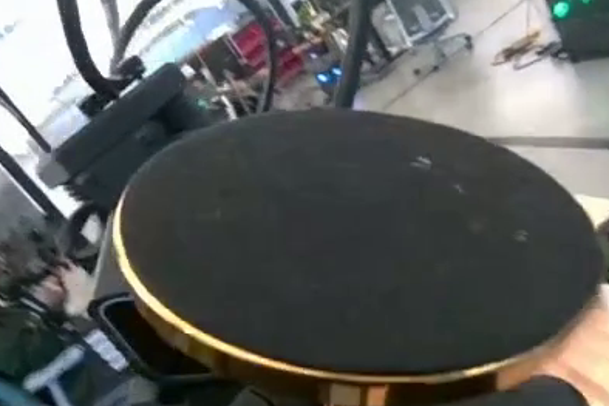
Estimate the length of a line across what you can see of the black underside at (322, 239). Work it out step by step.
Real size ≈ 7.0 cm
Opposite edges: (119, 226), (601, 258)
Size in pixels = √((601 - 119)² + (258 - 226)²) = 483 px
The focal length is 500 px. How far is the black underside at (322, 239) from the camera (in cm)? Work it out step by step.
Distance from the camera = focal length × real size / size in pixels = 500 × 7.0 / 483 = 7.2 cm
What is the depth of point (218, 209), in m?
0.078
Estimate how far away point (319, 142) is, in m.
0.091
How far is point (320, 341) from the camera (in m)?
0.060
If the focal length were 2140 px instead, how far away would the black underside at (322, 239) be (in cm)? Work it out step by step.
Distance from the camera = focal length × real size / size in pixels = 2140 × 7.0 / 483 = 31.0 cm
